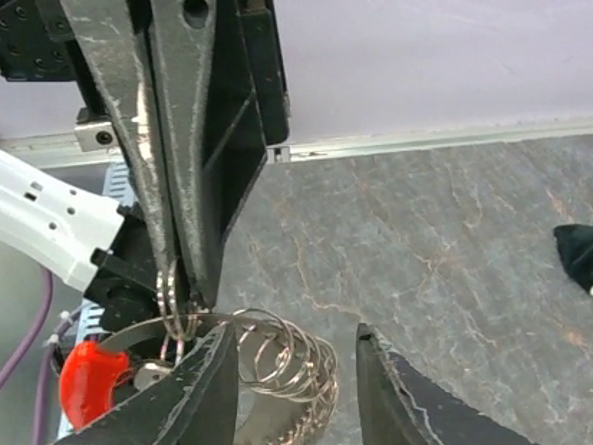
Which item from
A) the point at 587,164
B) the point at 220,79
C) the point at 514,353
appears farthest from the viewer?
the point at 587,164

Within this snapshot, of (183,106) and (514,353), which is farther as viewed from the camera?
(514,353)

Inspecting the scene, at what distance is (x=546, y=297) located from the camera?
0.58 meters

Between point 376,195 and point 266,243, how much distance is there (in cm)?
13.5

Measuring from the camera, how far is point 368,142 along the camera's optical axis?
75.1cm

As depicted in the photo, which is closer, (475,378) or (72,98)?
(475,378)

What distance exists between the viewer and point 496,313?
578mm

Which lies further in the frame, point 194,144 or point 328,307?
point 328,307

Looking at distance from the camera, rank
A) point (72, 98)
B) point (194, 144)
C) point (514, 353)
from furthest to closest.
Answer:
point (72, 98)
point (514, 353)
point (194, 144)

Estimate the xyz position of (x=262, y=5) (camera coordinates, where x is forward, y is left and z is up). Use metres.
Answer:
(0.207, 0.011, 0.070)

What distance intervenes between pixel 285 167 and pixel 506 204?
250mm

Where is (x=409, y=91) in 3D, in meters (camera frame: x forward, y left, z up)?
(0.771, -0.140, 0.159)

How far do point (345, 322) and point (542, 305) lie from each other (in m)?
0.19

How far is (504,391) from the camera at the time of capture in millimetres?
525

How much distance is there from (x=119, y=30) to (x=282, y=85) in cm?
6.3

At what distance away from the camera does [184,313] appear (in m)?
0.17

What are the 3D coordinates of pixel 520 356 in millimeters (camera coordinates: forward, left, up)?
(546, -201, -121)

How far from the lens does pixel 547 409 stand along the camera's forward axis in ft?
1.68

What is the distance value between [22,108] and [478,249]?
56.2 cm

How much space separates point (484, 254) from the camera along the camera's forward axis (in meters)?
0.62

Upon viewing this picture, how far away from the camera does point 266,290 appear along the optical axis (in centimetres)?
61.4

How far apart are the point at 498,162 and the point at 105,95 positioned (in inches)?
23.85

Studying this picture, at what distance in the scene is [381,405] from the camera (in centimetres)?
10.0
